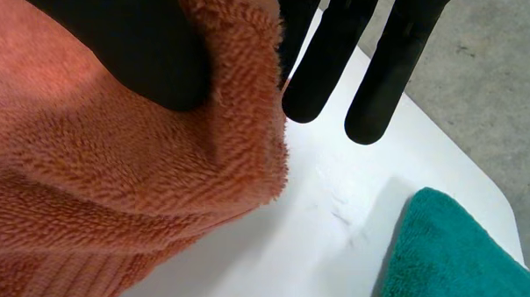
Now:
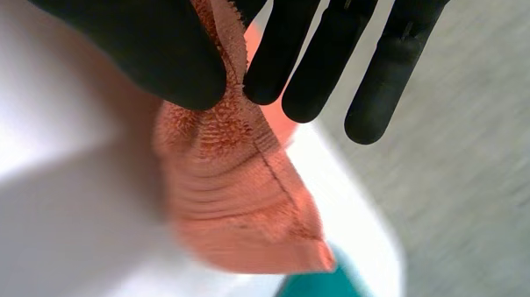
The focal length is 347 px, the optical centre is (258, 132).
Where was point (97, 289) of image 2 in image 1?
[227, 241]
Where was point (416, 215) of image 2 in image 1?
[521, 155]
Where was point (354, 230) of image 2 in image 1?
[454, 178]
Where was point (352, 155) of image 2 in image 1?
[435, 102]
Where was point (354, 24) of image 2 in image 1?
on the gripper
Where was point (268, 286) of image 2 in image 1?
[382, 233]
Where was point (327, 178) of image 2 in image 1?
[413, 128]
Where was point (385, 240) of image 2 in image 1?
[488, 186]
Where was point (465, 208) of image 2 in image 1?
out of view
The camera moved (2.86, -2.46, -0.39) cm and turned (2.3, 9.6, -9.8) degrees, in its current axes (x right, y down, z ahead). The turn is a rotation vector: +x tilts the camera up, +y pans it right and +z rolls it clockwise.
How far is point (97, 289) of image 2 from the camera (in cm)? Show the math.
Match in image 1: (227, 241)
Lens distortion: small
With the camera's turn undone = (227, 241) rotated by (-2.3, -9.6, 9.8) degrees = (146, 248)
Disparity in x = 146 - 97 = 49 px
Pixels from centre = 146 - 258 = -112 px
Depth = (focal length * move right - pixels from centre * move ahead) / disparity = (347 * 2.86 - (-112) * (-0.39)) / 49 = (992.42 - 43.68) / 49 = 948.74 / 49 = 19.4 cm
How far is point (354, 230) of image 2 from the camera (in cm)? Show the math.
Match in image 1: (454, 178)
Lens distortion: small
With the camera's turn undone = (454, 178) rotated by (-2.3, -9.6, 9.8) degrees = (374, 214)
Disparity in x = 374 - 354 = 20 px
Pixels from centre = 374 - 258 = 116 px
Depth = (focal length * move right - pixels from centre * move ahead) / disparity = (347 * 2.86 - 116 * (-0.39)) / 20 = (992.42 - (-45.24)) / 20 = 1037.66 / 20 = 51.9 cm
